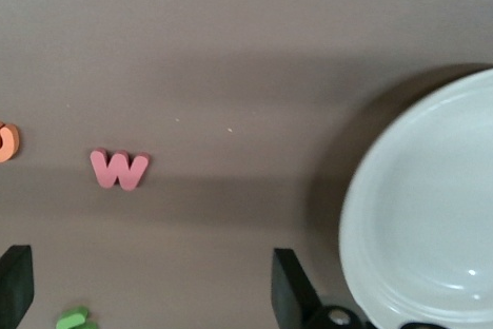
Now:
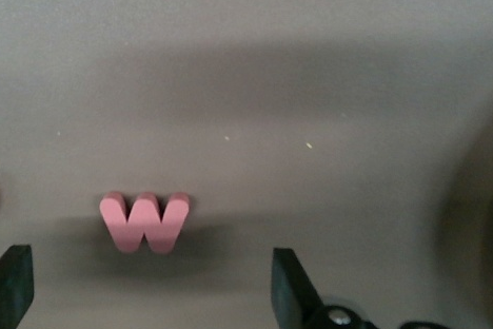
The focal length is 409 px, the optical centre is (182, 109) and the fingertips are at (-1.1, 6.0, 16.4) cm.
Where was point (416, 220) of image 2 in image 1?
[291, 191]
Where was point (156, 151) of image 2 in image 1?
[130, 123]
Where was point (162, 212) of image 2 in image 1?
[130, 164]
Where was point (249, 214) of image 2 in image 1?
[187, 171]
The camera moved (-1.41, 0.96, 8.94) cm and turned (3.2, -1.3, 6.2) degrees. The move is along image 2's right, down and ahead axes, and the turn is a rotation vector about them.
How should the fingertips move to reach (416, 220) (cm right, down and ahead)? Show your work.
Same point in image 1: (291, 191)
Lens distortion: small
With the camera's turn undone = (291, 191) rotated by (-3.2, 1.3, -6.2) degrees = (312, 203)
Shift in x = 312 - 416 = -104 px
Pixels from centre = 312 - 182 = 130 px
Depth = (focal length × move right - pixels from centre × move ahead) / shift = (409 × (-1.41) - 130 × 8.94) / (-104) = (-576.69 - 1162.2) / (-104) = -1738.89 / (-104) = 16.7 cm
Right of the camera ≈ 9.7 cm
Down from the camera ≈ 4.6 cm
From the fingertips = (right, down, depth) - fingertips = (9.7, 4.6, 16.7) - (-1.1, 6.0, 16.4) = (10.8, -1.4, 0.3) cm
Would closing now pinch that exact spot? no
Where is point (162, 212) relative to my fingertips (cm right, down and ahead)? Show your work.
Same point in image 1: (130, 164)
Lens distortion: small
With the camera's turn undone = (130, 164) rotated by (-3.2, 1.3, -6.2) degrees = (146, 192)
Shift in y = 192 - 212 = -20 px
Pixels from centre = 192 - 109 = 83 px
Depth = (focal length × move down - pixels from centre × move ahead) / shift = (409 × 0.96 - 83 × 8.94) / (-20) = (392.64 - 742.02) / (-20) = -349.38 / (-20) = 17.5 cm
Right of the camera = (x - centre x) × depth / focal length = (162 - 182) × 17.5 / 409 = -0.9 cm
Down from the camera = (y - centre y) × depth / focal length = (212 - 109) × 17.5 / 409 = 4.4 cm
From the fingertips = (right, down, depth) - fingertips = (-0.9, 4.4, 17.5) - (-1.1, 6.0, 16.4) = (0.2, -1.6, 1.1) cm
Would closing now pinch that exact spot? maybe
